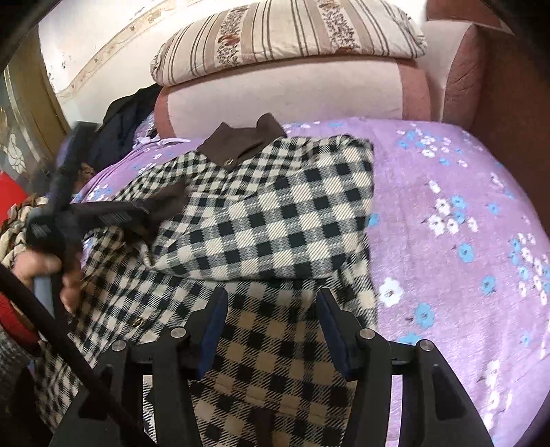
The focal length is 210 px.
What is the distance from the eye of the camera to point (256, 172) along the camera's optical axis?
31.5cm

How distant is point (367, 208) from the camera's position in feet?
0.52

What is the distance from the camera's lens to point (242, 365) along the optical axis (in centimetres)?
14.0

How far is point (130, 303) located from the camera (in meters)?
0.19

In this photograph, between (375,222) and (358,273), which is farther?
(375,222)

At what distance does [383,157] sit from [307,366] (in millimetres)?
318

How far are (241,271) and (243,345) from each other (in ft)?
0.21

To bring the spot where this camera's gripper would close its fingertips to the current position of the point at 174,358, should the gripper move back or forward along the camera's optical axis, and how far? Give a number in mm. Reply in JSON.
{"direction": "back", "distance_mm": 68}

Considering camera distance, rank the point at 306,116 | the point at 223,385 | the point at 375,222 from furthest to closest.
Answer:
the point at 306,116 > the point at 375,222 > the point at 223,385

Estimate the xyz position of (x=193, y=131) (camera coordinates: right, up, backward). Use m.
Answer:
(-0.238, 0.313, -0.554)

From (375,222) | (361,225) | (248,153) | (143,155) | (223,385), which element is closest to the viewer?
(223,385)

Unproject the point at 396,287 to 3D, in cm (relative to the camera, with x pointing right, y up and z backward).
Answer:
(11.3, -4.7, -16.7)

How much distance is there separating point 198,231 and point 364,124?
1.388 ft

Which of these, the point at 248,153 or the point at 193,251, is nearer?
the point at 193,251

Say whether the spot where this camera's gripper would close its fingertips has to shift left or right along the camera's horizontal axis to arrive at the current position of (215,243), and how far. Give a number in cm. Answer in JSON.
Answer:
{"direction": "left", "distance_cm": 5.2}

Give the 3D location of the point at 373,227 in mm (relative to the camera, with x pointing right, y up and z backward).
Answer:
(111, 9, -217)

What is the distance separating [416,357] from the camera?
0.06 metres

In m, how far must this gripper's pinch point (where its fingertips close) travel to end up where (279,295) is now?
0.05

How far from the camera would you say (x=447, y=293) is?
0.15 meters

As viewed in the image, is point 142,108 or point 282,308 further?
point 142,108

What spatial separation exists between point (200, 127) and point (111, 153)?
33.6cm

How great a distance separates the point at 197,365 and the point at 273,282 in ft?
0.40

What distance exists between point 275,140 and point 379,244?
0.26 meters

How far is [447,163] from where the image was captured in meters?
0.27

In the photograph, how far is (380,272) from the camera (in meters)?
0.18

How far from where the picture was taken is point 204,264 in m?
0.19

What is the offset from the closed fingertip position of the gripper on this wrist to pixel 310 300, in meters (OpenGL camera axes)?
(0.029, -0.015, -0.032)
